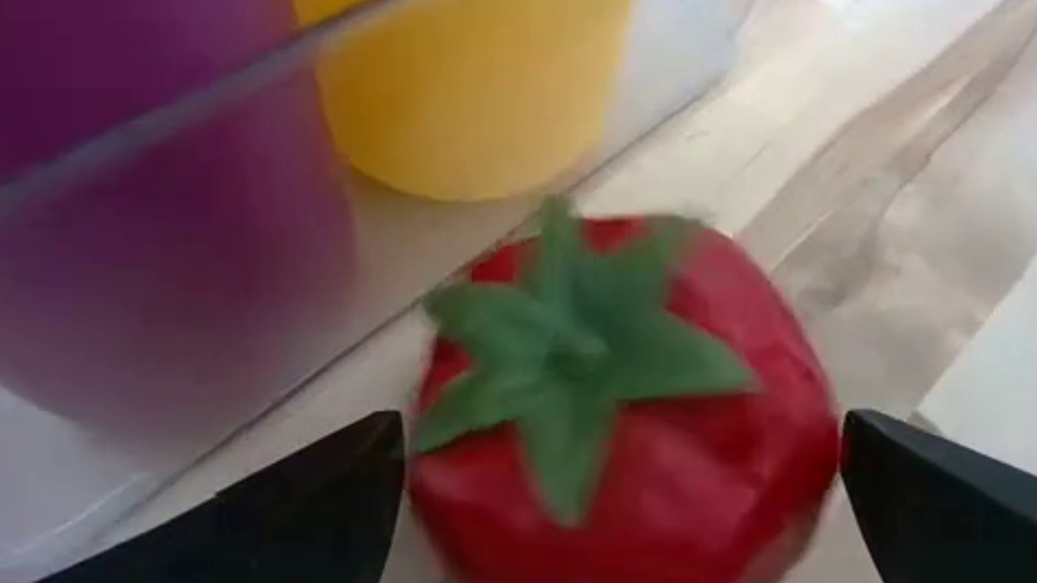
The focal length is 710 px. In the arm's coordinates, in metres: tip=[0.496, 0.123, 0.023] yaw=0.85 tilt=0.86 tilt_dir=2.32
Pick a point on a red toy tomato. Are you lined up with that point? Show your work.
Red toy tomato: at (625, 449)
Going straight down, the gripper lands at: (629, 436)
Error right in the image ≈ -0.006 m
Error up in the image ≈ -0.011 m
Image right, in the arm's axes = (cos(yaw), sin(yaw)) = (cos(0.85), sin(0.85)) = (0.660, 0.751)
Image up, in the arm's axes = (-sin(yaw), cos(yaw)) = (-0.751, 0.660)
Move = error right × image right + error up × image up = -0.006 × (0.660, 0.751) + (-0.011) × (-0.751, 0.660) = (0.004, -0.012) m
Goal = tip + move = (0.496, 0.123) + (0.004, -0.012) = (0.500, 0.111) m
Distance to move = √(0.004² + (-0.012)²) = 0.013 m
Lined up (within 0.02 m)? 0.013 < 0.02, so yes
